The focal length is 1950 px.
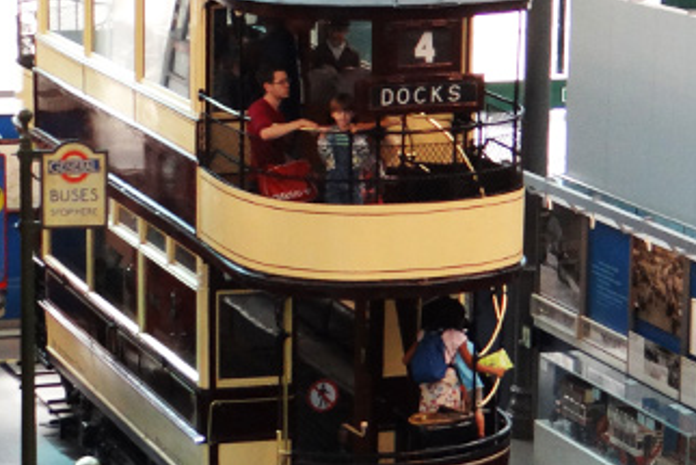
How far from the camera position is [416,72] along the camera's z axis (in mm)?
11544

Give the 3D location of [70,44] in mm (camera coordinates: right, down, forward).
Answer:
(-2139, -1446, 15063)

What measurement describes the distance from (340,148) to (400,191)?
1.52ft

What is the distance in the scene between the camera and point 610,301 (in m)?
14.6

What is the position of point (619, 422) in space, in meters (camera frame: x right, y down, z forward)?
(1.97, 1.38, 14.16)

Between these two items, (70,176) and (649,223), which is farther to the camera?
(649,223)

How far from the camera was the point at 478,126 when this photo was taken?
11620mm

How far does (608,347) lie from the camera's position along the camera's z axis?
48.2ft

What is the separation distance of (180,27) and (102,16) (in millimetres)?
1786

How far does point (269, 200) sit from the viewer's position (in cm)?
1131

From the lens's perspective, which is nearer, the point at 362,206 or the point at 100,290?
the point at 362,206

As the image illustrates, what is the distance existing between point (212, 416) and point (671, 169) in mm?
4635

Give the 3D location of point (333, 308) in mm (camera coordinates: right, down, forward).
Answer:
(-93, 503, 12937)

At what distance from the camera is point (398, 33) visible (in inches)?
449

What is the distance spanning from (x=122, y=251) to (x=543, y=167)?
382cm

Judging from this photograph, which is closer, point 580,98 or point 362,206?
point 362,206

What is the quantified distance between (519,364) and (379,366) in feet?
14.5

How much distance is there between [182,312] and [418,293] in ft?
7.30

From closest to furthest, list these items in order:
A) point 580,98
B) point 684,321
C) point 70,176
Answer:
point 70,176 < point 684,321 < point 580,98

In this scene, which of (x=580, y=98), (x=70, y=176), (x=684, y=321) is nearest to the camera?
(x=70, y=176)

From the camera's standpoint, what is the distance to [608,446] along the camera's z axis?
1428 cm

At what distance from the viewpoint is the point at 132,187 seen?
44.5 ft

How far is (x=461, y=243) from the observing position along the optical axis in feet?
37.1
